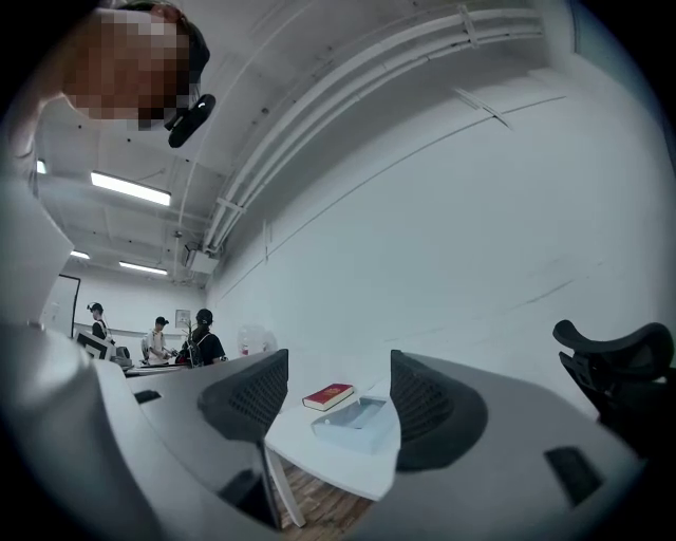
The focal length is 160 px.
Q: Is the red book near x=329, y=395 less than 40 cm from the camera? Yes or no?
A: No.
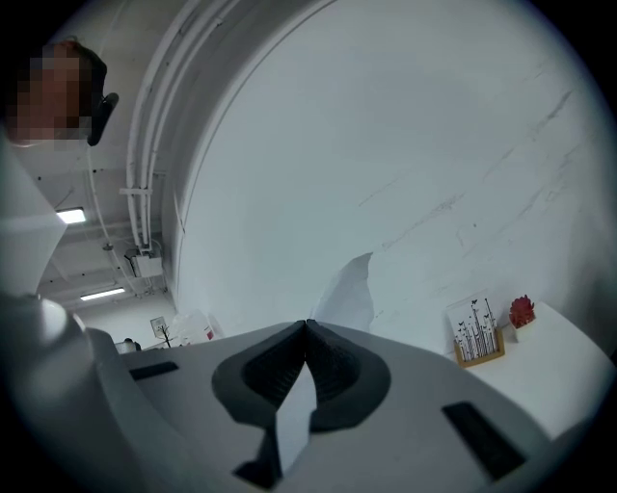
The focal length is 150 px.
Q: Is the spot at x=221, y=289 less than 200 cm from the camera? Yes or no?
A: Yes.
